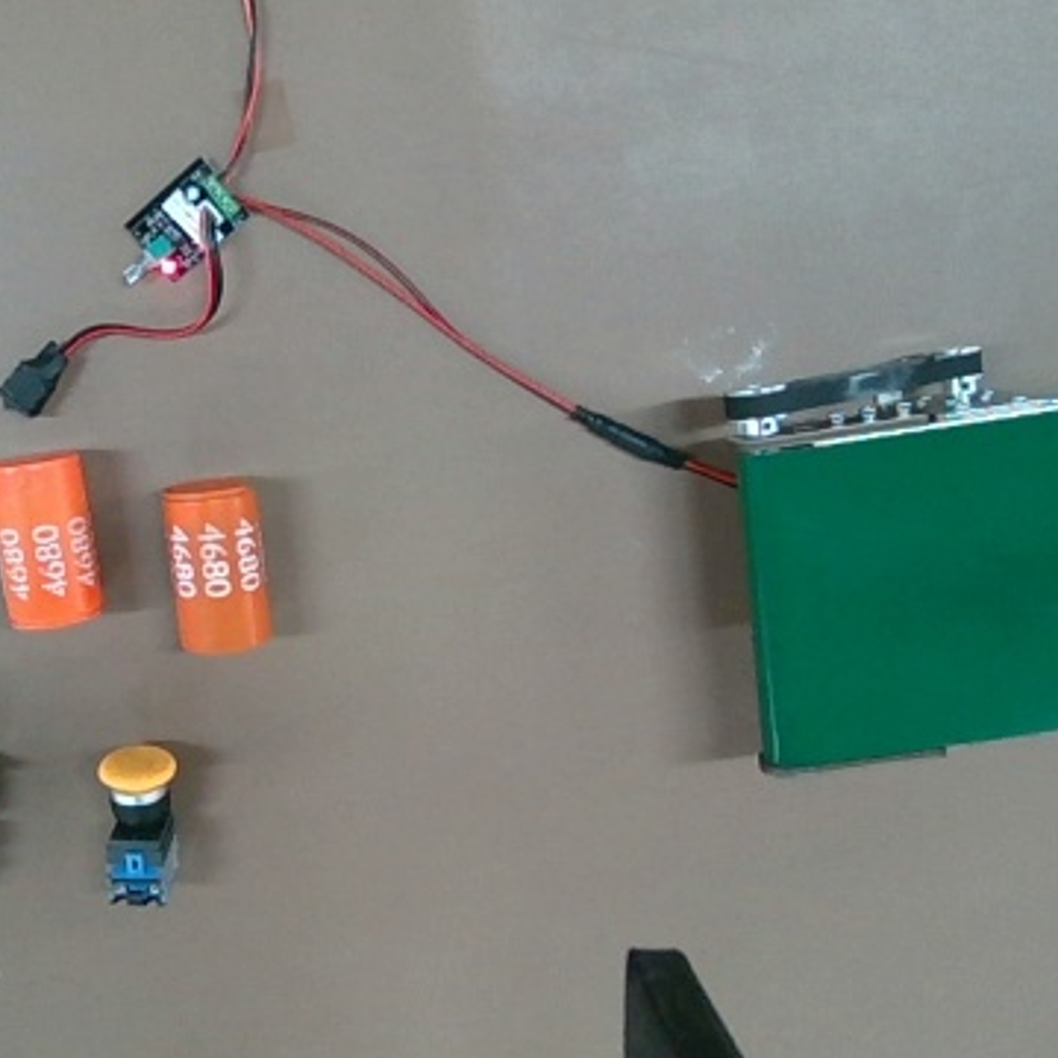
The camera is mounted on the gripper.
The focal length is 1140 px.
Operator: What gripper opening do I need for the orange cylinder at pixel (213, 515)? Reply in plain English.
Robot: Close to 0.044 meters.
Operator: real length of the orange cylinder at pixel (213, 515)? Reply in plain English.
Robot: I'd say 0.084 meters.
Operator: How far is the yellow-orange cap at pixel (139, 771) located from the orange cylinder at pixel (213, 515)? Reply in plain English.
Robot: I get 0.141 meters.
